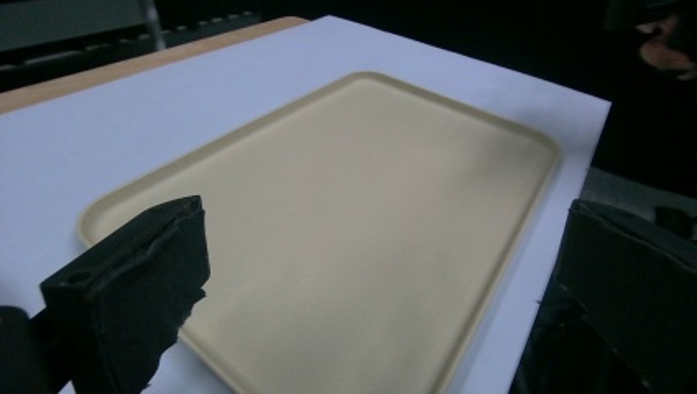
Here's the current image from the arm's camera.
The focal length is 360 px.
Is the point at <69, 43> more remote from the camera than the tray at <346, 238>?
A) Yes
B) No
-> A)
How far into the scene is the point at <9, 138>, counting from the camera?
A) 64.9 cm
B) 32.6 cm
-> B)
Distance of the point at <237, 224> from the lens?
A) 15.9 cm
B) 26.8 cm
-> B)
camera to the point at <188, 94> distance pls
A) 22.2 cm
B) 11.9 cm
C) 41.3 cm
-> C)
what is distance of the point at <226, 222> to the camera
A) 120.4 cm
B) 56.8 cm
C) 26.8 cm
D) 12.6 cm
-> C)
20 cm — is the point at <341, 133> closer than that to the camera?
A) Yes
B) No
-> B)
